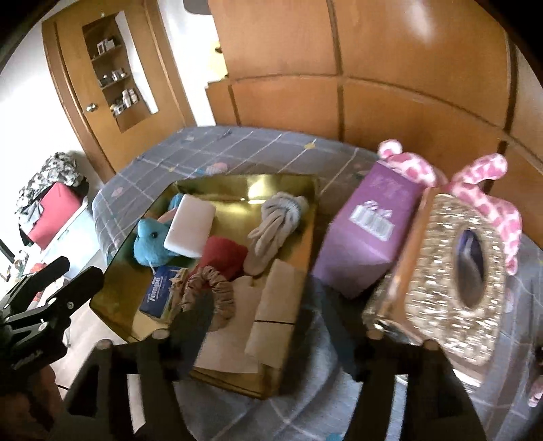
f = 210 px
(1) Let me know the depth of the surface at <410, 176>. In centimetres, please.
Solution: It's about 19.5 centimetres away.
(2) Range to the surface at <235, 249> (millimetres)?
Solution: I'd estimate 248 millimetres.
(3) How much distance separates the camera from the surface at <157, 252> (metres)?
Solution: The camera is 0.263 metres from the surface at <157, 252>.
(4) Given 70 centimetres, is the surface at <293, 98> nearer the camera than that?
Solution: Yes.
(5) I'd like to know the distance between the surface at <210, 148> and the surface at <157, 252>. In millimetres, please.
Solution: Roughly 413 millimetres.
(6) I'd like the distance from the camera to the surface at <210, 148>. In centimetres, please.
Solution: Maybe 56.1 centimetres.
